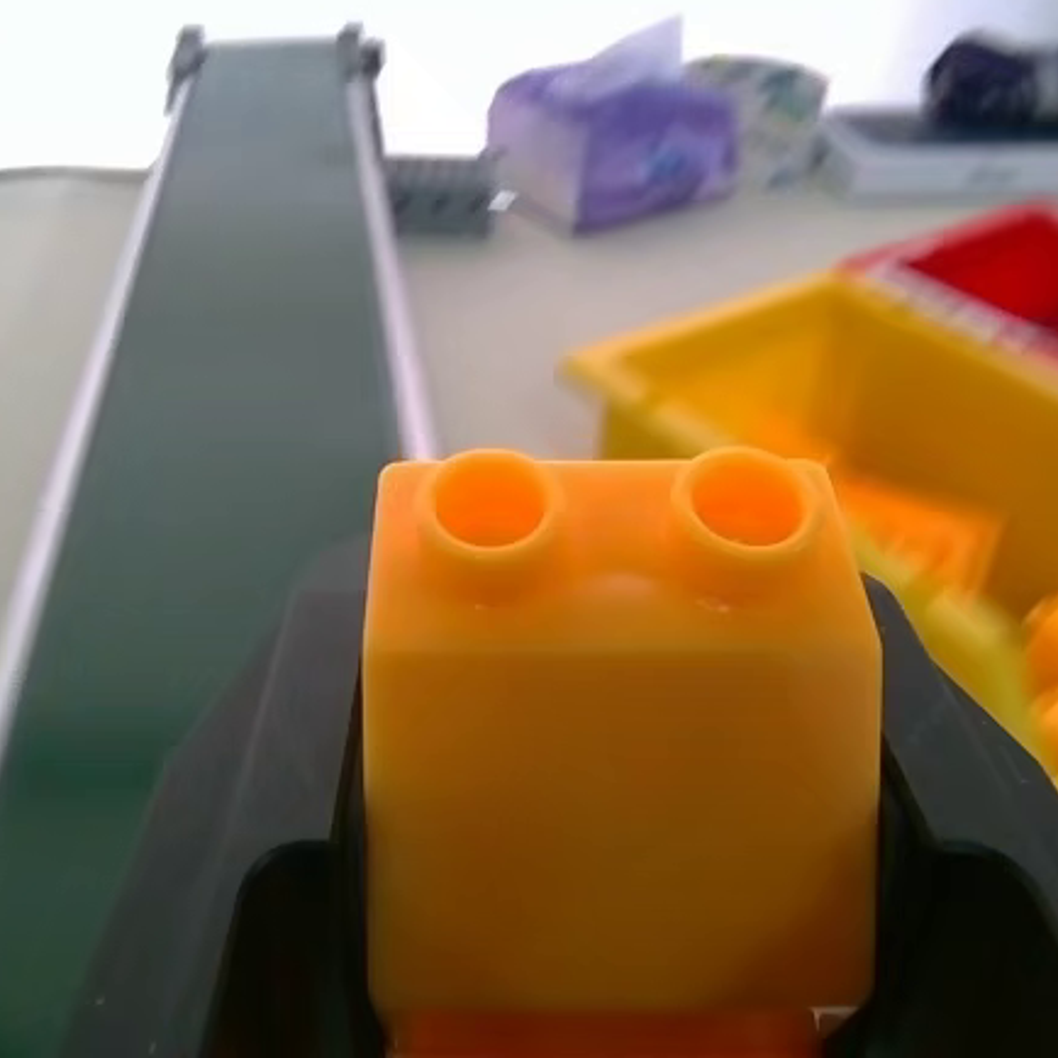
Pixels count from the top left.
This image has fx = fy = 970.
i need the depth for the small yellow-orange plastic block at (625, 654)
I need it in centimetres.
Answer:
About 6.0 centimetres from the camera.
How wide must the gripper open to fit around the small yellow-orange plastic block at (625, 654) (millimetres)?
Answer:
Close to 33 millimetres.
